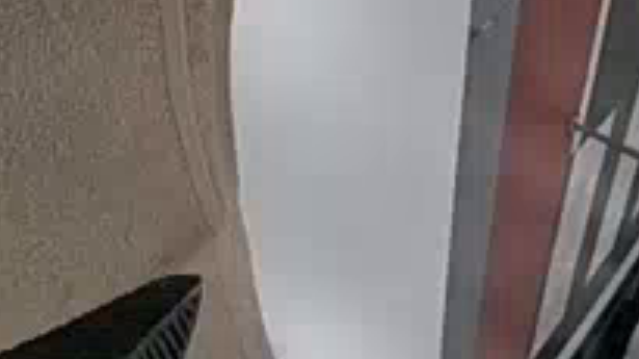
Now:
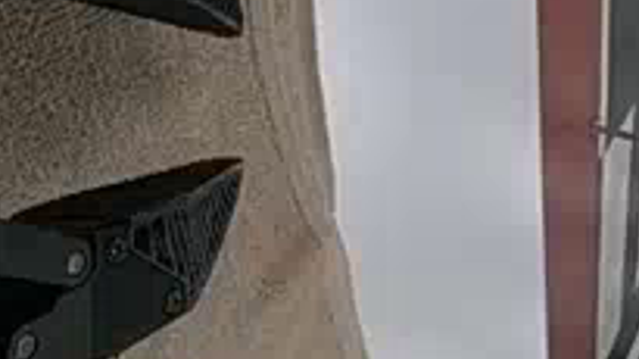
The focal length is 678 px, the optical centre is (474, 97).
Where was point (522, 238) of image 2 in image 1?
[426, 235]
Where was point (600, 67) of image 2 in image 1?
[588, 66]
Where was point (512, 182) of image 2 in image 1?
[422, 186]
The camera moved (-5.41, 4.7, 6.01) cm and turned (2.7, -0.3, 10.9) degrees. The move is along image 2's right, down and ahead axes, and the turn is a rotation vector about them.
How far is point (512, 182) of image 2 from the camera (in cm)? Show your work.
In image 1: (422, 186)
Lens distortion: small
With the camera's turn undone = (422, 186) rotated by (-2.7, 0.3, -10.9) degrees = (446, 226)
Parallax in x = 446 − 512 = -66 px
Pixels from centre = 446 − 474 = -28 px
Depth = (focal length × move right − pixels from centre × move ahead) ÷ parallax = (678 × (-5.41) − (-28) × 6.01) ÷ (-66) = (-3667.98 − (-168.28)) ÷ (-66) = -3499.7 ÷ (-66) = 53.0 cm
